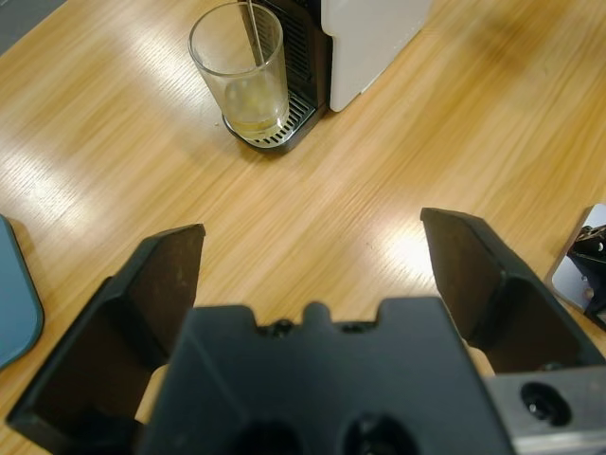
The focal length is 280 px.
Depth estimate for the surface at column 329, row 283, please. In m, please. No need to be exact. 0.28 meters
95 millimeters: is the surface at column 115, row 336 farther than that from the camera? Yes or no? no
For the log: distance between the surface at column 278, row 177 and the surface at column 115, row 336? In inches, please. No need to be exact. 10 inches
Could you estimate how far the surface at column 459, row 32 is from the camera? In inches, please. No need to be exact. 14 inches
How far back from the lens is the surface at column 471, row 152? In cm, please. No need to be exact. 31 centimeters
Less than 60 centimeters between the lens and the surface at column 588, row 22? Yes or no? yes
